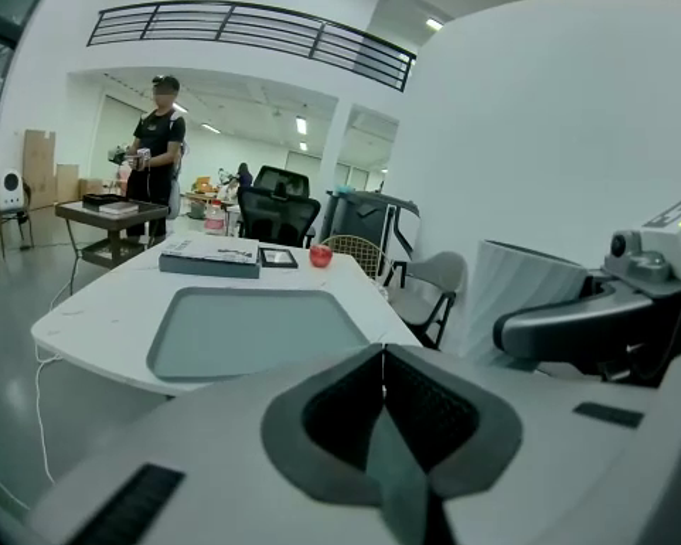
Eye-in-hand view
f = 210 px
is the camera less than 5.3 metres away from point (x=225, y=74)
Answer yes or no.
yes
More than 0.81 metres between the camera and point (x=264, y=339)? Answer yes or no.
no
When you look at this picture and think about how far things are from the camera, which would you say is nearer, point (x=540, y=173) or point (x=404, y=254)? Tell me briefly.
It's point (x=540, y=173).
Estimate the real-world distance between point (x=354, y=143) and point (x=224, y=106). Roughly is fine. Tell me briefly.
Best guess: 3.2 metres.
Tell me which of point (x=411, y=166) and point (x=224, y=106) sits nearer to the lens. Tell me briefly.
Point (x=411, y=166), by the look of it.
